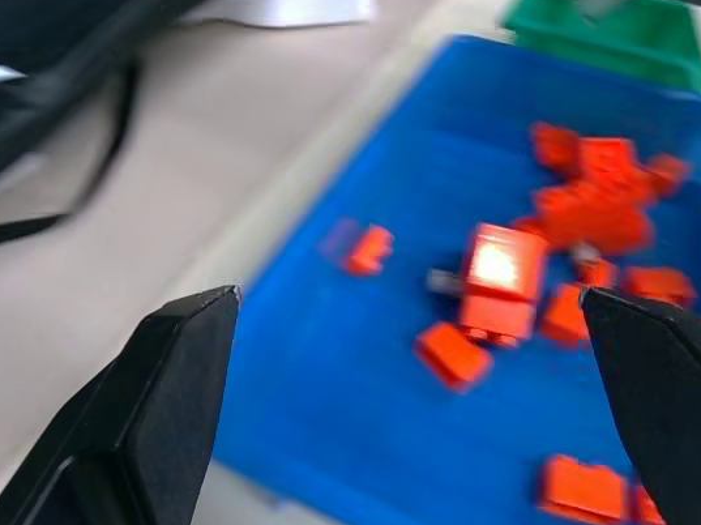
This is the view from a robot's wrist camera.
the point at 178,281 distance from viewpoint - 25.9 centimetres
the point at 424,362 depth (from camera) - 22.6 centimetres
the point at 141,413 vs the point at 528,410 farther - the point at 528,410
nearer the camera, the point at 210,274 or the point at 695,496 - the point at 695,496
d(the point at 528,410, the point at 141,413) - 18.9 centimetres
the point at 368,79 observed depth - 38.0 centimetres
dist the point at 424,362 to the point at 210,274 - 11.5 centimetres
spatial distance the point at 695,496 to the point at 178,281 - 23.5 centimetres
